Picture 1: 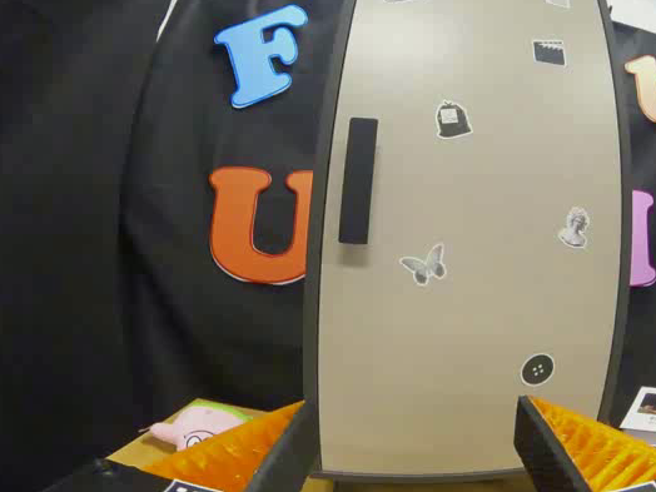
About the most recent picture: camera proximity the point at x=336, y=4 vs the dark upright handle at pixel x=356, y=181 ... the dark upright handle at pixel x=356, y=181
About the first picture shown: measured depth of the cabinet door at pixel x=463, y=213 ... 416 mm
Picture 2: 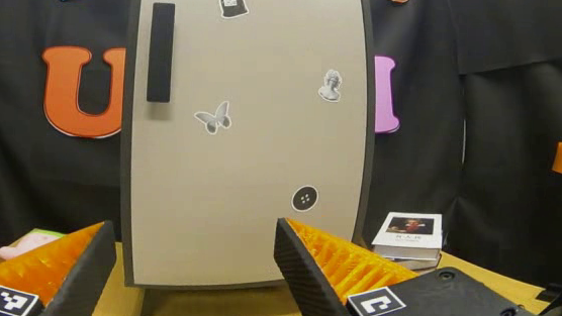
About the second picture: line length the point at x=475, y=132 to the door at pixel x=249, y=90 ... 977 mm
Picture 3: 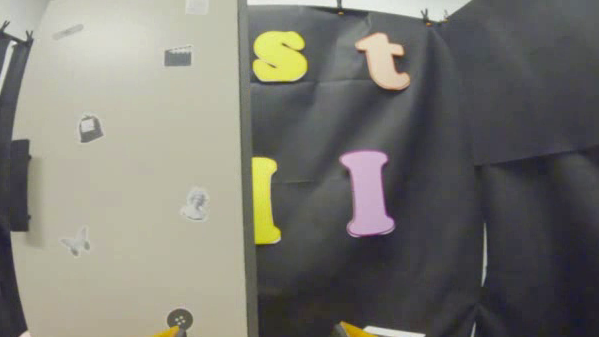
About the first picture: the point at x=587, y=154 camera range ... 389 mm
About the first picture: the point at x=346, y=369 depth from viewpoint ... 435 mm
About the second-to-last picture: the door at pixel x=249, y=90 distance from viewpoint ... 426 mm
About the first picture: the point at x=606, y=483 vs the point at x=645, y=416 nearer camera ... the point at x=606, y=483
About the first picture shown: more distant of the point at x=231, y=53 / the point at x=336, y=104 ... the point at x=231, y=53
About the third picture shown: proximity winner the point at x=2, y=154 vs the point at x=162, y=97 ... the point at x=162, y=97
